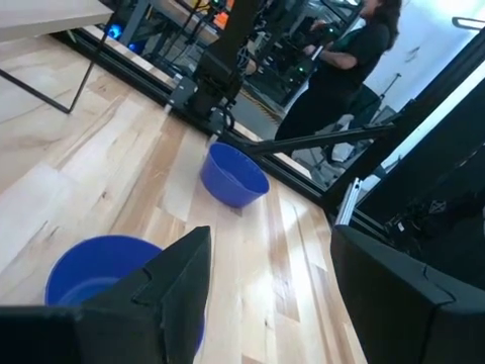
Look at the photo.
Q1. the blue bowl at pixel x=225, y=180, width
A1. 4.1 inches

